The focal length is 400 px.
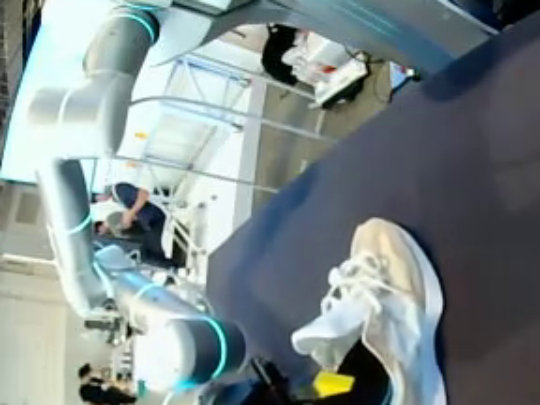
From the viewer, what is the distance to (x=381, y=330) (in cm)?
38.3

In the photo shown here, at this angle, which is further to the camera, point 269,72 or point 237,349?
point 269,72

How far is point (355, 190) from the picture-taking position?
2.074 ft

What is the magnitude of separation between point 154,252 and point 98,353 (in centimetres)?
406.5

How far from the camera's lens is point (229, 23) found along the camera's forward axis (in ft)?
2.578

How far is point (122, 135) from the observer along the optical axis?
2.111ft

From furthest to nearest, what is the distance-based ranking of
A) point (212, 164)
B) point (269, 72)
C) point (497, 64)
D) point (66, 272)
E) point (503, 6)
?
point (212, 164)
point (269, 72)
point (503, 6)
point (66, 272)
point (497, 64)

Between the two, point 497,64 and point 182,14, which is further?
point 182,14

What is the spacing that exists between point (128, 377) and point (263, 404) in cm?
446.7

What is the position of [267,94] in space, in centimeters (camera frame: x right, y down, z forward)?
(-6.4, -104.2, 376.4)

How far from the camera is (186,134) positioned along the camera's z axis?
413.1 cm

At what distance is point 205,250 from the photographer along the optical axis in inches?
148.11

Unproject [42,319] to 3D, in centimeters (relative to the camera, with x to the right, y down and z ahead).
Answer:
(-436.0, 182.4, 628.8)

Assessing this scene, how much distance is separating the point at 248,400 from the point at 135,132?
151.00 inches

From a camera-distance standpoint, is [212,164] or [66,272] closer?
[66,272]

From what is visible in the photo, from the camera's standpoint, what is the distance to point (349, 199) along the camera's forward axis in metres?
0.642

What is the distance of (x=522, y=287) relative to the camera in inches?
12.71

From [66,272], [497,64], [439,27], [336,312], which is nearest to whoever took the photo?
[336,312]

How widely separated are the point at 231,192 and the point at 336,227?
280.0 cm

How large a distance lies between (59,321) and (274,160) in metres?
5.690

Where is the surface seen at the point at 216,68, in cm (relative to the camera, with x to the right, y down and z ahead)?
(-53.1, -122.3, 347.6)

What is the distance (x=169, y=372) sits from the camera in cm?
52.9

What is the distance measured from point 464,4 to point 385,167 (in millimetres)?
510
